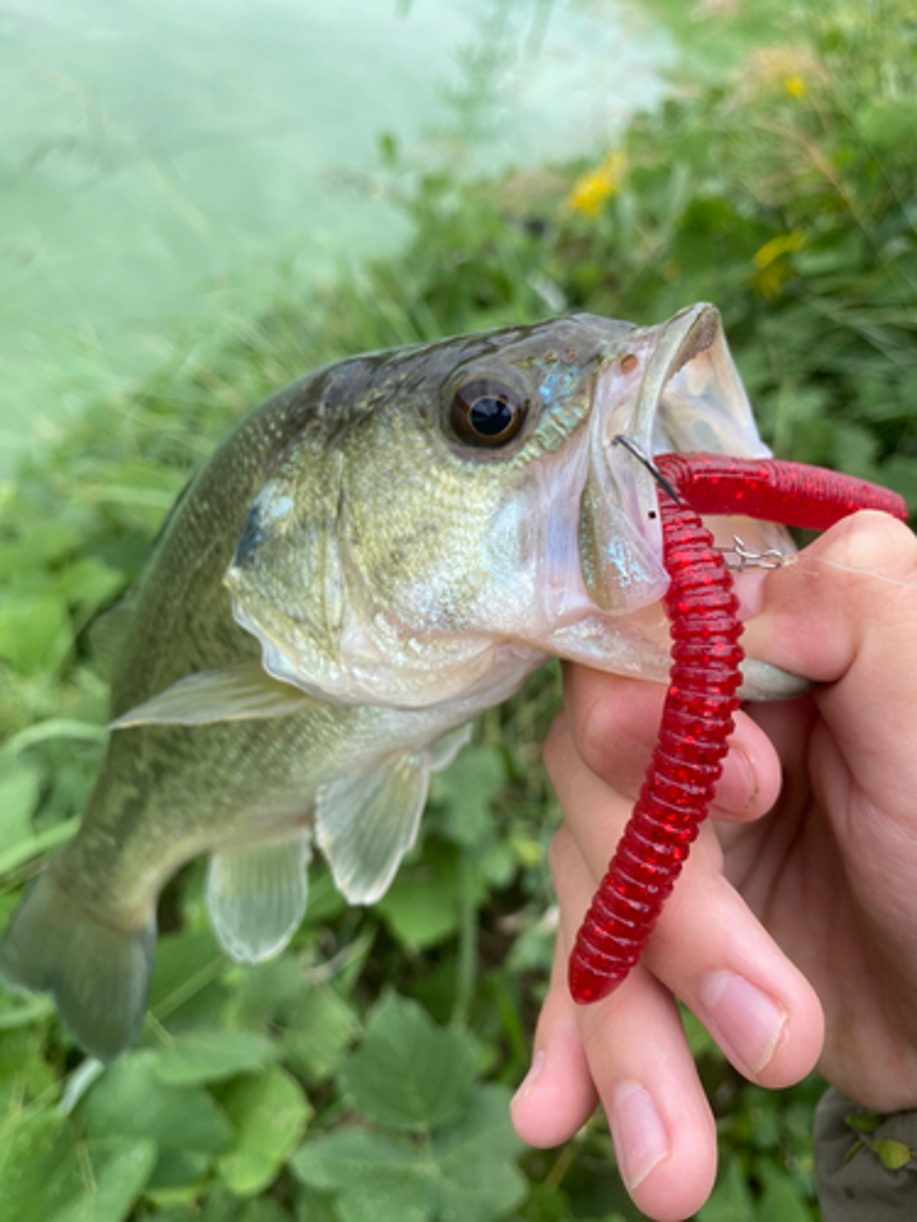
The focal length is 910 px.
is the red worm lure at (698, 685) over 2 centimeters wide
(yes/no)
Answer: No.
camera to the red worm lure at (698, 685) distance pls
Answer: Approx. 13.0 centimeters.
